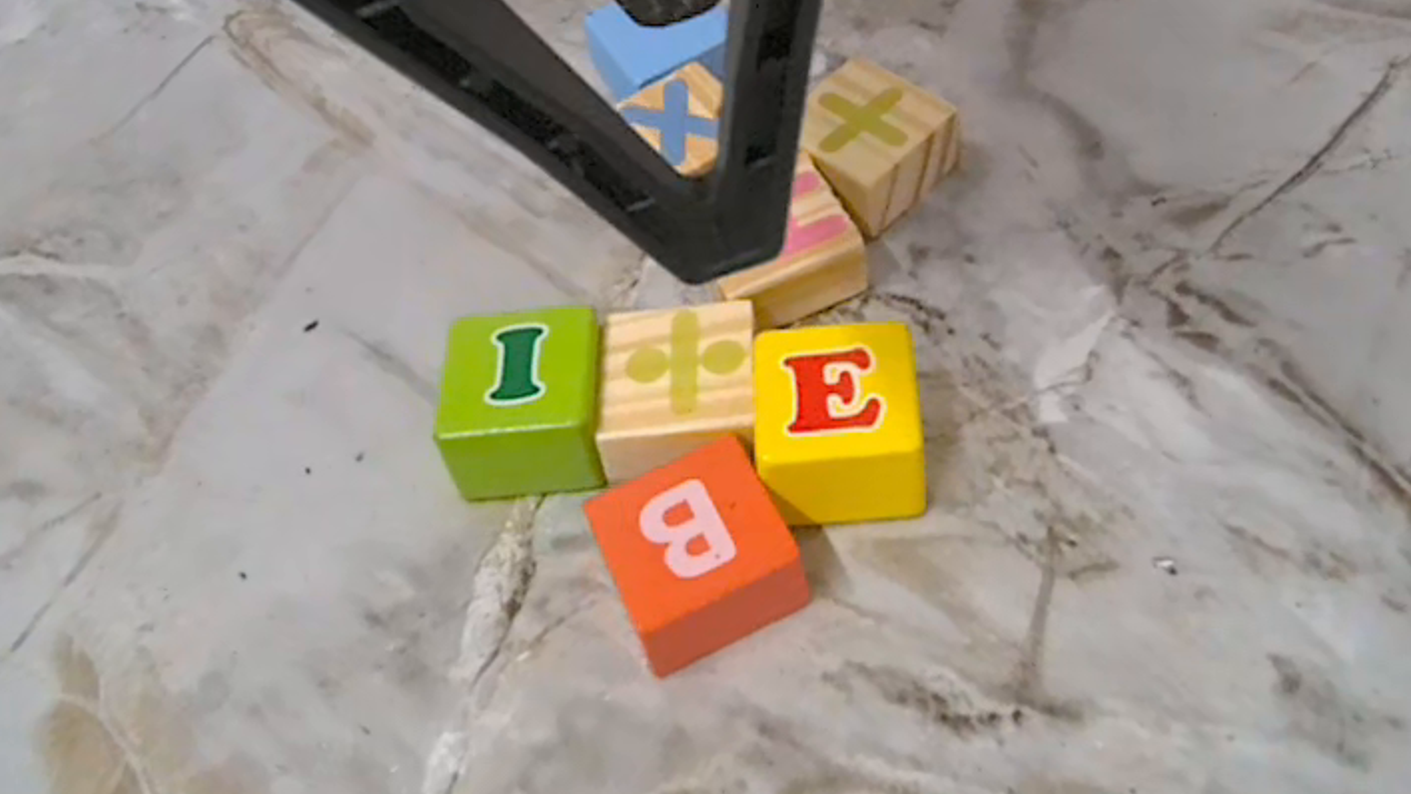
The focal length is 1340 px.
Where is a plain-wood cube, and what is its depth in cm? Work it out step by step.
Location: (677, 358)
Endpoints: (601, 393), (751, 393)
Apparent size = 751 - 601 = 150 px
Real size: about 2.8 cm
Depth = focal length * real size / apparent size = 1340 * 2.8 / 150 = 25.0 cm
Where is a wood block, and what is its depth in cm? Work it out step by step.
Location: (689, 533)
Endpoints: (660, 468), (738, 637)
Apparent size = sqrt((738 - 660)^2 + (637 - 468)^2) = 186 px
Real size: about 3.1 cm
Depth = focal length * real size / apparent size = 1340 * 3.1 / 186 = 22.3 cm
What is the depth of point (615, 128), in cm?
16.8
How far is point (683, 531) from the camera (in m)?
0.23
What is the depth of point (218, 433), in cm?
27.6
